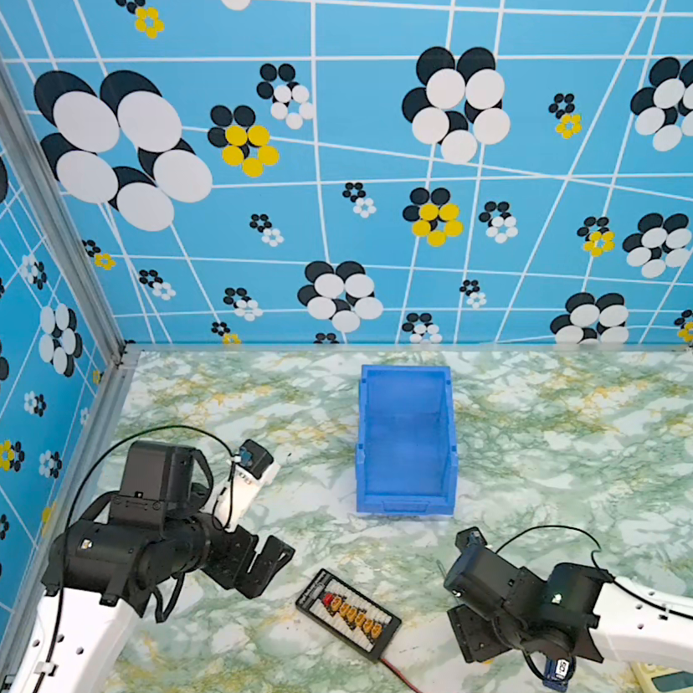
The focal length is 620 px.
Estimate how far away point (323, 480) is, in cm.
103.3
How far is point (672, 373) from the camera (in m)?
1.184
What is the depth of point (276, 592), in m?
0.910
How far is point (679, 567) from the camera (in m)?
0.932
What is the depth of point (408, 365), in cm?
121.4
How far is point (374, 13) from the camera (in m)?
0.809
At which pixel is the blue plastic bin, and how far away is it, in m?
(407, 434), 1.095 m
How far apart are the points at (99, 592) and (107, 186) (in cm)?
75.1
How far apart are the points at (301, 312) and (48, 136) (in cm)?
50.1
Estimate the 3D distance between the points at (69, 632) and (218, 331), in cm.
85.3
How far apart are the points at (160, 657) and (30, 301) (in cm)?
59.6
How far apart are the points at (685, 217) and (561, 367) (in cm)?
33.0
